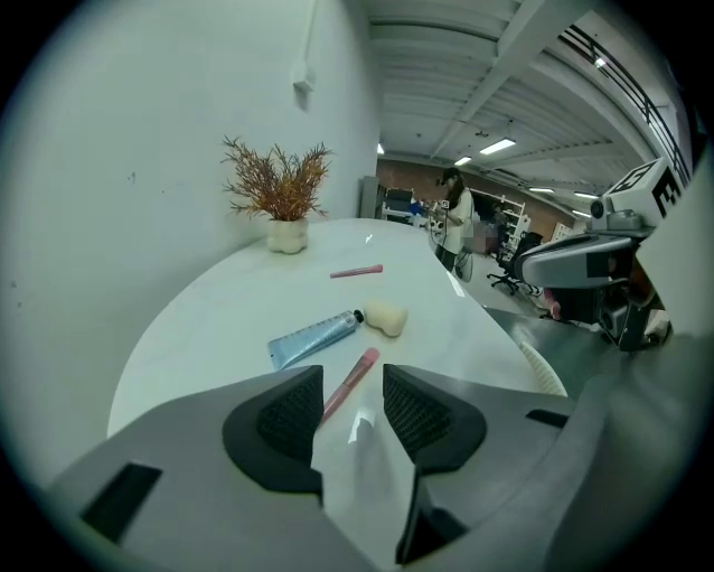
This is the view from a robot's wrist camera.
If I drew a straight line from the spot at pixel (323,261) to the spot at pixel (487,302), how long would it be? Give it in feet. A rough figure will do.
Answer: approx. 9 feet
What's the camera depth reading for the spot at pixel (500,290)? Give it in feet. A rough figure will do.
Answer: approx. 8 feet
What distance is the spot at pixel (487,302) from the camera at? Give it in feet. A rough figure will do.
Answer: approx. 7 feet
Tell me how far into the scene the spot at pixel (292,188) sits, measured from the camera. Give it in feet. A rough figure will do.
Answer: approx. 1 foot
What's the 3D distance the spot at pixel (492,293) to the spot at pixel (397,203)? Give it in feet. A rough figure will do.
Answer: approx. 10 feet
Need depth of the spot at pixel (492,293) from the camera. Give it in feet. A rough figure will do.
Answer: approx. 8 feet
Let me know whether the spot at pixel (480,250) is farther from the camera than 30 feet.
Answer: no
